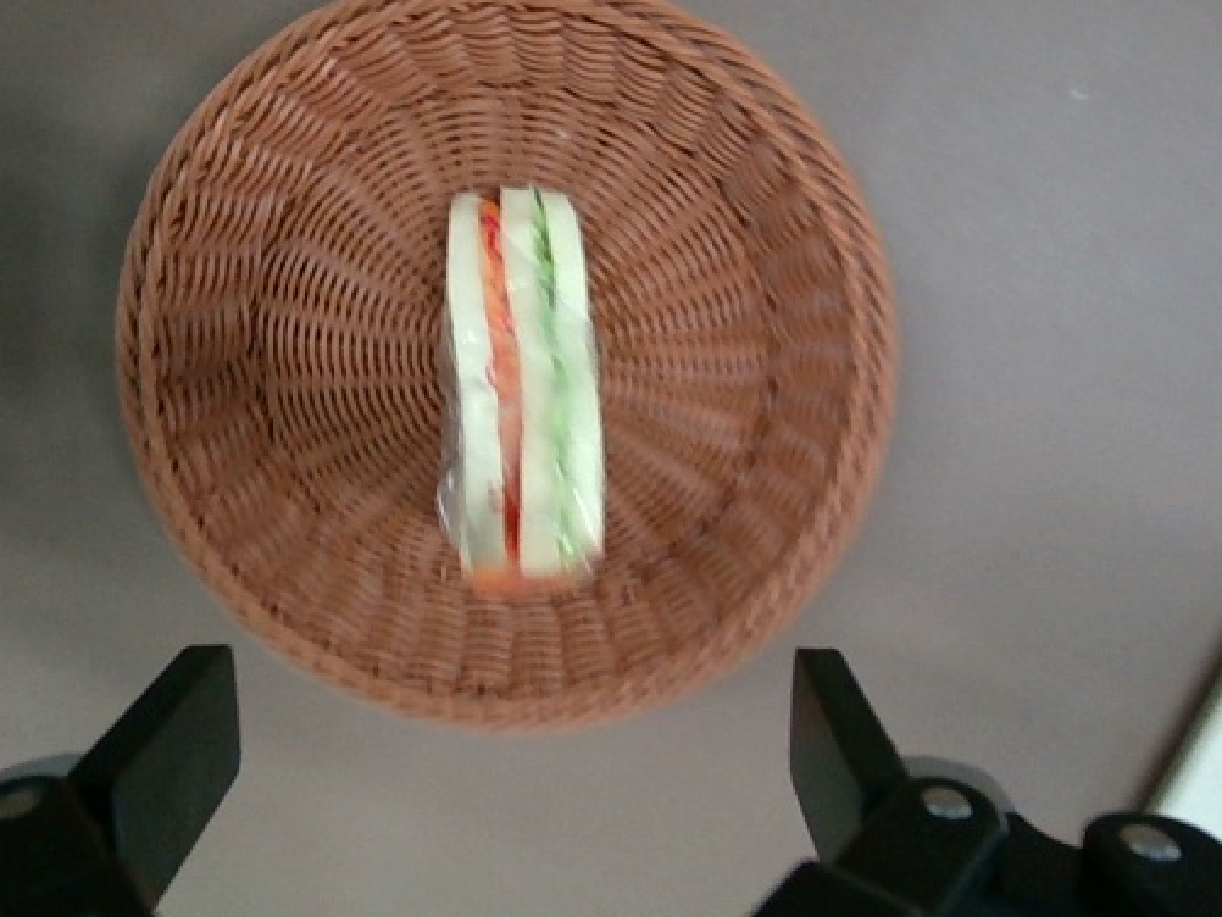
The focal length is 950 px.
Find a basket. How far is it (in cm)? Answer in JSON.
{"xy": [247, 286], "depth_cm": 39.2}
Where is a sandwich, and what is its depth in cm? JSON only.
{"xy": [520, 388], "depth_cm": 33.4}
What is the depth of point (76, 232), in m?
0.40
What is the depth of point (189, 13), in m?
0.38
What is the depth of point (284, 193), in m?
0.38
